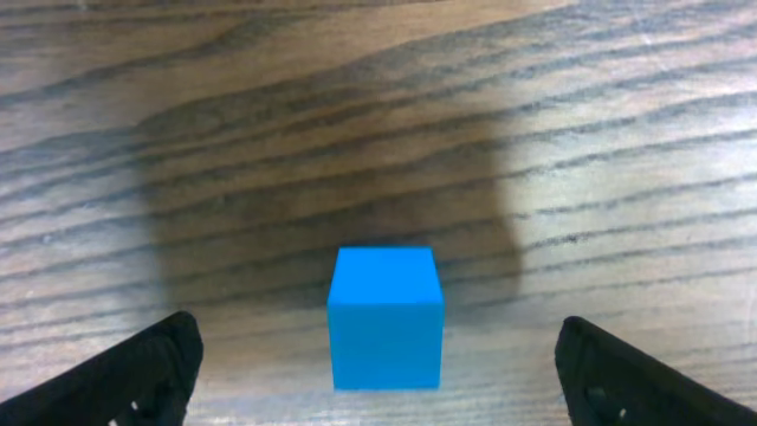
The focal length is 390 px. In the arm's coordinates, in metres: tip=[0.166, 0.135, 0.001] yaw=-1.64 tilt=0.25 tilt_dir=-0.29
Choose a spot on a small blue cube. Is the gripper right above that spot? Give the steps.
Small blue cube: pixel (386, 314)
Spot straight below the gripper: (380, 331)
Error right in the image ≈ 0.002 m
Error up in the image ≈ 0.012 m
Image right, in the arm's axes = (cos(yaw), sin(yaw)) = (cos(-1.64), sin(-1.64)) = (-0.069, -0.998)
Image up, in the arm's axes = (-sin(yaw), cos(yaw)) = (0.998, -0.069)
Move = error right · image right + error up · image up = 0.002 · (-0.069, -0.998) + 0.012 · (0.998, -0.069) = (0.012, -0.003) m
New position = tip + move = (0.166, 0.135) + (0.012, -0.003) = (0.178, 0.132) m
Distance to move = √(0.012² + (-0.003)²) = 0.012 m
Lined up (within 0.02 m)? 0.012 < 0.02, so yes
